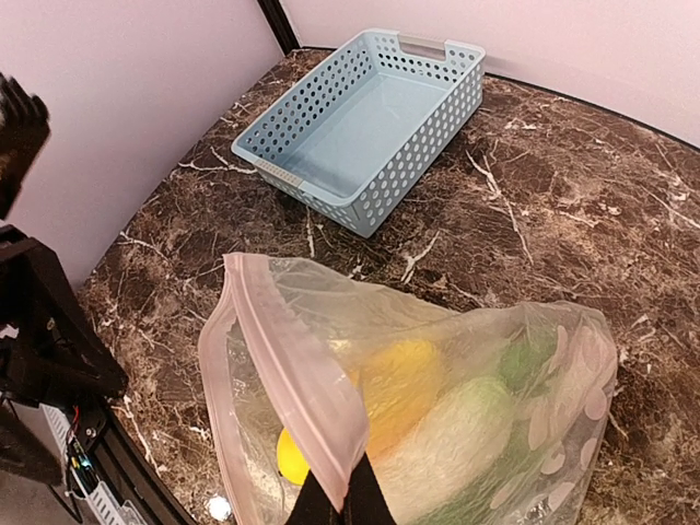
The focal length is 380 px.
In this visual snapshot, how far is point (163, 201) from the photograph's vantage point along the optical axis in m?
0.579

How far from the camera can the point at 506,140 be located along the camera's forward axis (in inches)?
16.79

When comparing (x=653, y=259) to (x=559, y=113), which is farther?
(x=559, y=113)

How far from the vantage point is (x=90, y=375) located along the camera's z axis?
0.142 metres

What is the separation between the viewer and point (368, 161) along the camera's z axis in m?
0.468

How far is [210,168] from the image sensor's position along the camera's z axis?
57.6cm

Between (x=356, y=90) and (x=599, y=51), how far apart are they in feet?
1.215

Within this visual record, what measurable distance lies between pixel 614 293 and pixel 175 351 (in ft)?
1.628

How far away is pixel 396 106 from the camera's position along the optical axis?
0.505 metres

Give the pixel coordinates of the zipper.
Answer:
[295, 372]

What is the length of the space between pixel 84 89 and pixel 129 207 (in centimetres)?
23.7

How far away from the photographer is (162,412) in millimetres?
388

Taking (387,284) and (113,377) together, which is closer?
(113,377)

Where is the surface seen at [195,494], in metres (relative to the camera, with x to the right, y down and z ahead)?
(-0.155, 0.248, 0.329)

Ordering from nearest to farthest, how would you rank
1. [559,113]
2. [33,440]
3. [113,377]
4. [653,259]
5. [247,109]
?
[33,440], [113,377], [653,259], [559,113], [247,109]

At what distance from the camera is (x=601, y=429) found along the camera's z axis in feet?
0.812

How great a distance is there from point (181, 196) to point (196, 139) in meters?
0.178

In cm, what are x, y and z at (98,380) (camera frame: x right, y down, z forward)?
(-10.9, 5.3, 14.0)
